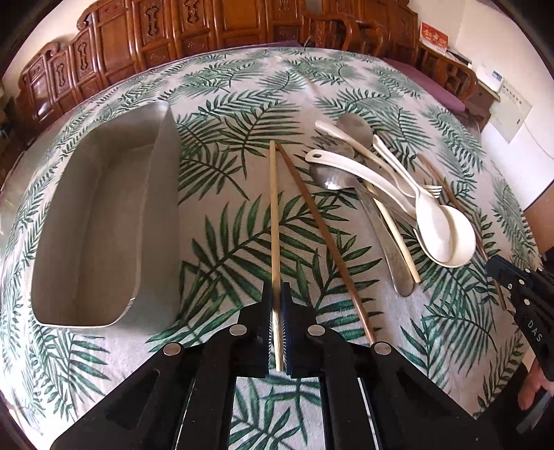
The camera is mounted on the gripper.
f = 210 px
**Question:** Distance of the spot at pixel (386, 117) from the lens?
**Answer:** About 24.1cm

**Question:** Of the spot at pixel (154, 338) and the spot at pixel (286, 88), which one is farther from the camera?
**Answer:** The spot at pixel (286, 88)

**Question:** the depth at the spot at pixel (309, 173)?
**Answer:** About 18.2cm

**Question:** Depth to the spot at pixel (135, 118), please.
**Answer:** About 16.4cm

